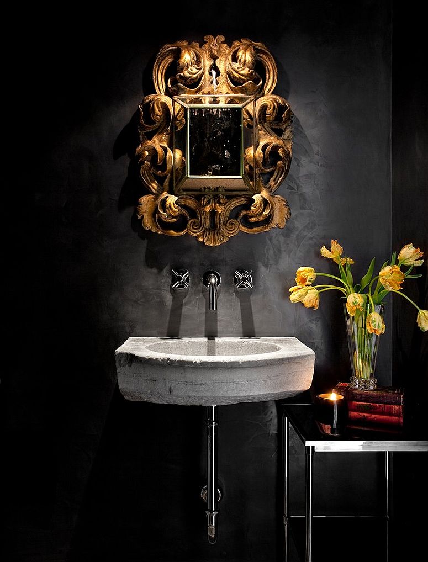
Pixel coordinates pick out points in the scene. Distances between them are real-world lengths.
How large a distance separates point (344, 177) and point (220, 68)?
1.99 feet

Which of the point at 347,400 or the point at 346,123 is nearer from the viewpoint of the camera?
the point at 347,400

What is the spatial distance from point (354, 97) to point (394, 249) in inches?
23.0

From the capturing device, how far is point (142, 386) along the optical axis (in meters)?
1.46

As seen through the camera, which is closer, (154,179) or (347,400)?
(347,400)

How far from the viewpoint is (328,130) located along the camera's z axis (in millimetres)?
1880

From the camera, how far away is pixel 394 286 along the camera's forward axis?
153 centimetres

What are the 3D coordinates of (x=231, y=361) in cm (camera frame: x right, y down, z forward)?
(5, 22, 139)

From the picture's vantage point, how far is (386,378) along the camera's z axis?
6.21 ft

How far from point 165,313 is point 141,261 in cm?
21

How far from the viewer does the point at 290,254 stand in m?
1.89

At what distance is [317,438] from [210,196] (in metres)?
0.93

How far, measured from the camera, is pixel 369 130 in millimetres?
1881

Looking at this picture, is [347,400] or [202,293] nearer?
[347,400]

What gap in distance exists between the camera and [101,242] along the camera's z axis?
74.1 inches

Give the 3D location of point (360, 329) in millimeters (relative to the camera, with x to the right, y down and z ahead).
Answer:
(466, 156, 1603)

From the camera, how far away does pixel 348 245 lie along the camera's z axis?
1886mm

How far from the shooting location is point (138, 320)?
188 cm

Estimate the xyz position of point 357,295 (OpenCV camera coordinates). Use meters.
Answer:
(0.44, 0.04, 1.56)

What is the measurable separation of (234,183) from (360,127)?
53 centimetres

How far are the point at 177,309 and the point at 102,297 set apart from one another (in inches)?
11.2
